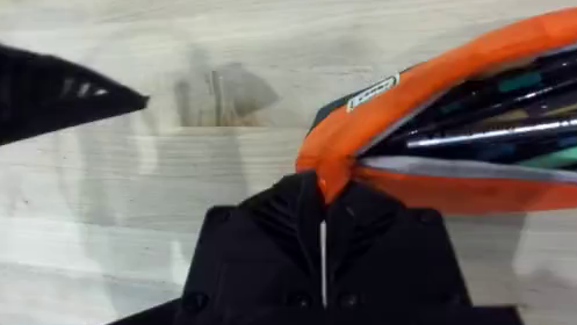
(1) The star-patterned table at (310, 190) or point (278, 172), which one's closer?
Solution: I don't see any star-patterned table in this image.
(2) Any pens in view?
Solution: yes
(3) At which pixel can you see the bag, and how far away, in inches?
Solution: (490, 124), 9in
